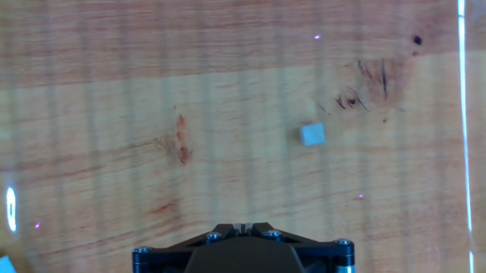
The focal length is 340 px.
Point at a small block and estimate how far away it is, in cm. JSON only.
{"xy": [313, 136], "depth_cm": 34.1}
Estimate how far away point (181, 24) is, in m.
0.35
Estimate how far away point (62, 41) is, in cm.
35.6
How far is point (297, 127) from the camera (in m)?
0.36
